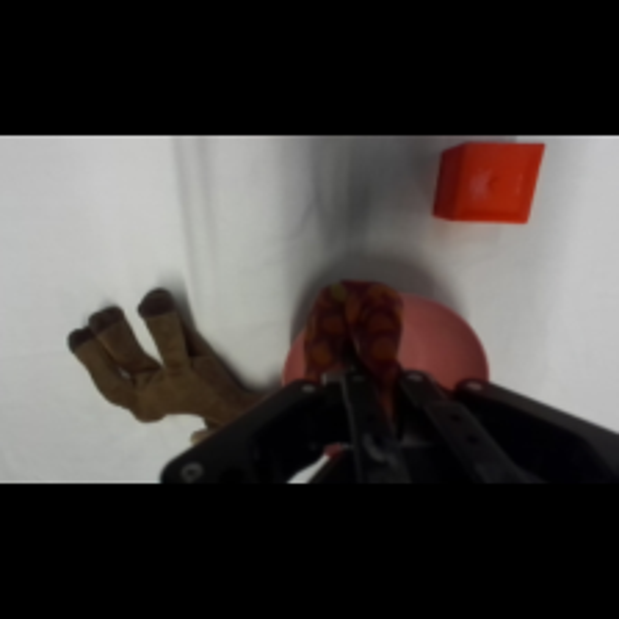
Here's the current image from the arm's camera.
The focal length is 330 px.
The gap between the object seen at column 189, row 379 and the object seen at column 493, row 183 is 232 millimeters.
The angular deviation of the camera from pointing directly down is 17 deg.
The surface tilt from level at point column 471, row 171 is 2 deg.
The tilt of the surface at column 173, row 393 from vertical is 83 deg.
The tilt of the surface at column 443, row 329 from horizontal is 58 deg.
